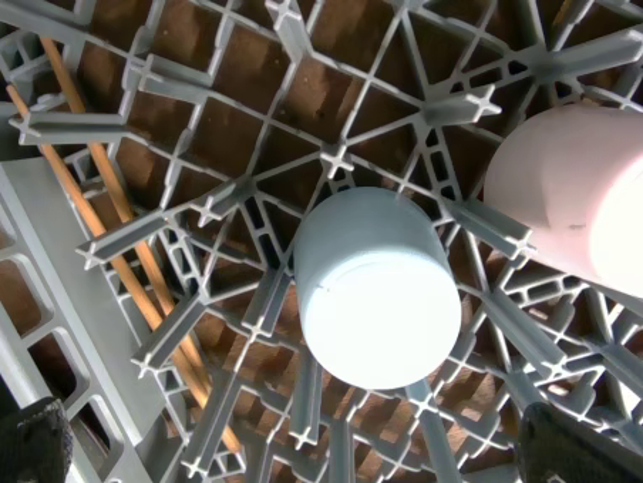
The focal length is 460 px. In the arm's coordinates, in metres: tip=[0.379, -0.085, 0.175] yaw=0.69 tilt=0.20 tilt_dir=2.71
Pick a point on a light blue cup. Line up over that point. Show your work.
Light blue cup: pixel (376, 287)
Going straight down, the gripper lands at: (305, 300)
Gap right in the image ≈ 0.025 m
Gap up in the image ≈ 0.007 m
Image right, in the arm's axes = (cos(yaw), sin(yaw)) = (cos(0.69), sin(0.69)) = (0.771, 0.637)
Image up, in the arm's axes = (-sin(yaw), cos(yaw)) = (-0.637, 0.771)
Move = gap right * image right + gap up * image up = 0.025 * (0.771, 0.637) + 0.007 * (-0.637, 0.771) = (0.015, 0.021) m
New position = tip + move = (0.379, -0.085) + (0.015, 0.021) = (0.394, -0.064) m
Distance to move = sqrt(0.015^2 + 0.021^2) = 0.026 m
Already lined up (within 0.02 m)? 0.026 >= 0.02, so no
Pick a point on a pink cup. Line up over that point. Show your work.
Pink cup: pixel (610, 187)
Going straight down, the gripper lands at: (305, 300)
Gap right in the image ≈ 0.098 m
Gap up in the image ≈ 0.042 m
Image right, in the arm's axes = (cos(yaw), sin(yaw)) = (cos(0.69), sin(0.69)) = (0.771, 0.637)
Image up, in the arm's axes = (-sin(yaw), cos(yaw)) = (-0.637, 0.771)
Move = gap right * image right + gap up * image up = 0.098 * (0.771, 0.637) + 0.042 * (-0.637, 0.771) = (0.049, 0.095) m
New position = tip + move = (0.379, -0.085) + (0.049, 0.095) = (0.428, 0.010) m
Distance to move = sqrt(0.049^2 + 0.095^2) = 0.107 m
Already lined up (within 0.02 m)? 0.107 >= 0.02, so no
